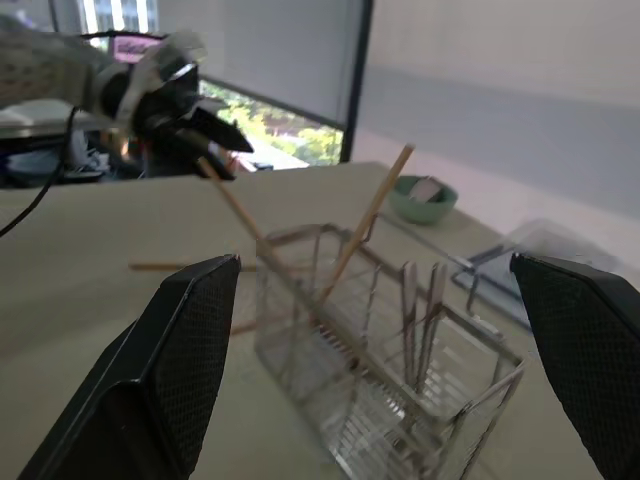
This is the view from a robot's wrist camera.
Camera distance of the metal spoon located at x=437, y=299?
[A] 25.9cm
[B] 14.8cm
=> A
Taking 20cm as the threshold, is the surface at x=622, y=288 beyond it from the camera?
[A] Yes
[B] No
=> B
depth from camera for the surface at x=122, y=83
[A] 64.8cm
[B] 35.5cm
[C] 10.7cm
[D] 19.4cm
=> B
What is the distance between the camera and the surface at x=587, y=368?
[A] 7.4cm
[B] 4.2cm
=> A
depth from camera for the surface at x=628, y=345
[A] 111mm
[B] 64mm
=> B
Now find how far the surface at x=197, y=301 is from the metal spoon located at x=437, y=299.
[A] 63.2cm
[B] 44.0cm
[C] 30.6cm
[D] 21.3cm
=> D
